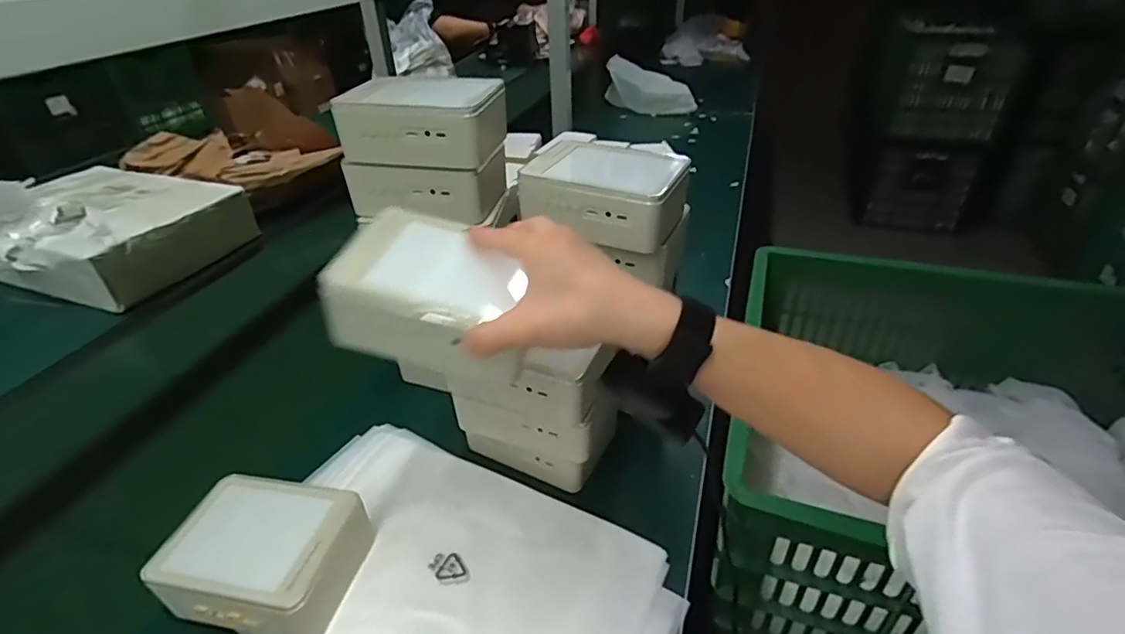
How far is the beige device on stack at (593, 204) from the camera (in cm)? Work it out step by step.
Edges: (518, 177), (683, 209)
Real span ≈ 15.9 cm
Apparent span = √((683 − 518)² + (209 − 177)²) = 168 px
Focal length ≈ 560 px
Distance = focal length × real span ÷ apparent span = 560 × 15.9 ÷ 168 = 53.0 cm
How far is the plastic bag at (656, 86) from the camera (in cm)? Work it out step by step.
Edges: (606, 67), (697, 106)
Real span ≈ 28.5 cm
Apparent span = √((697 − 606)² + (106 − 67)²) = 99 px
Distance = focal length × real span ÷ apparent span = 560 × 28.5 ÷ 99 = 161.2 cm
